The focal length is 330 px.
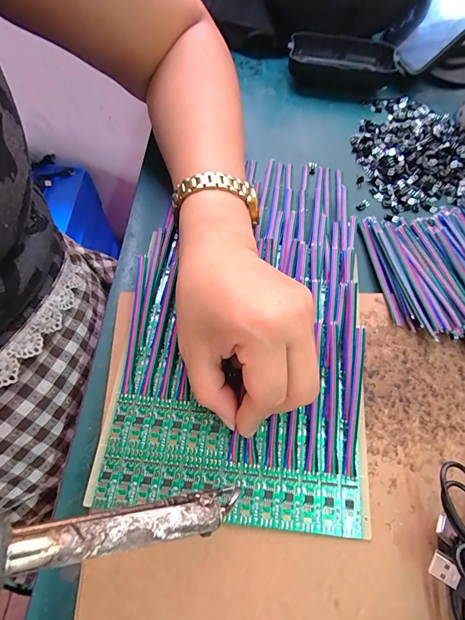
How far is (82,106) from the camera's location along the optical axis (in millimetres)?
681

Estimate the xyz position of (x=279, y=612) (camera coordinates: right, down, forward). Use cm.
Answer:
(2.5, 16.0, 17.5)

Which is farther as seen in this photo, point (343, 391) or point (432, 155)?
point (432, 155)

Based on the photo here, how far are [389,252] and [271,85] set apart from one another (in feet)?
0.772

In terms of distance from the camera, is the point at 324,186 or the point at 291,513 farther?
the point at 324,186

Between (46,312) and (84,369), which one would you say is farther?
(84,369)

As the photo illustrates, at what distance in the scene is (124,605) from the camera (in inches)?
6.82

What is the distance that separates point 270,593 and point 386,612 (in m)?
0.062

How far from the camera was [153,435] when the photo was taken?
207 mm

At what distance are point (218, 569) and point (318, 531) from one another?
5.9cm

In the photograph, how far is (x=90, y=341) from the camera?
31.4cm

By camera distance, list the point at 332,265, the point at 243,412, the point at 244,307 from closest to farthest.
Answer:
the point at 244,307 < the point at 243,412 < the point at 332,265

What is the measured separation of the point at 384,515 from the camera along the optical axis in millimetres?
196

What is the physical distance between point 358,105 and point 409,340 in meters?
0.263

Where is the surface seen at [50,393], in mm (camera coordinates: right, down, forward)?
(-151, 69, 274)

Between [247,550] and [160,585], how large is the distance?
50 mm

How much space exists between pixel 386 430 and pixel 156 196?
256mm

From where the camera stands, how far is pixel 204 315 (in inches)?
7.02

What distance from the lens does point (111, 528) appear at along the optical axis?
133mm

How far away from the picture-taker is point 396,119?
0.338 meters

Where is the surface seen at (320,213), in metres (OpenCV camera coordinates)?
(0.075, -0.082, 0.281)

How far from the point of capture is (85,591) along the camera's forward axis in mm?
175

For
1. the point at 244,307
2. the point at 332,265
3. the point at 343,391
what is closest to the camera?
the point at 244,307
